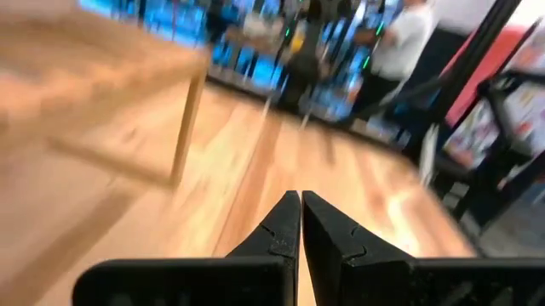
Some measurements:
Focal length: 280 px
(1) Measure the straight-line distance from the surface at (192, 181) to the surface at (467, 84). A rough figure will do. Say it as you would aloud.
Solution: Seventy-eight centimetres.
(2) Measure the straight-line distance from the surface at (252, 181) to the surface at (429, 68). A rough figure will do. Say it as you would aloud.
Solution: Four hundred twenty-six centimetres.
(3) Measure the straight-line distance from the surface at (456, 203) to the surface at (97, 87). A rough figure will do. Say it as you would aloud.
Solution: Ninety-five centimetres.
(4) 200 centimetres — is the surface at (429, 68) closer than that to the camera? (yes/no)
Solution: No.
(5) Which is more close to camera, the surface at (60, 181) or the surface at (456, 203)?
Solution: The surface at (60, 181).
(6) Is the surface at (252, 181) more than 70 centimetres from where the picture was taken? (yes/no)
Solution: No.
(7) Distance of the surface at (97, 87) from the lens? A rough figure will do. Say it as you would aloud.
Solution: Thirteen centimetres.
